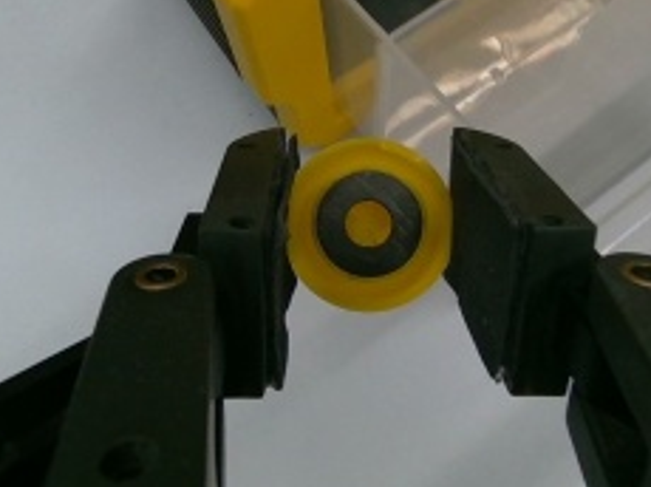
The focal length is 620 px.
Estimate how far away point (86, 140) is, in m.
0.270
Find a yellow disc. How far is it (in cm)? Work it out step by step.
Position in the image: (372, 216)
Opposite edges: (370, 140), (370, 310)
Size in the image = 310 - 140 = 170 px
Physical size ≈ 2.6 cm
Depth = focal length · physical size / size in the image = 620 · 2.6 / 170 = 9.5 cm
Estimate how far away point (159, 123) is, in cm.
27.1
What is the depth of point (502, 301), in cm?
7.9
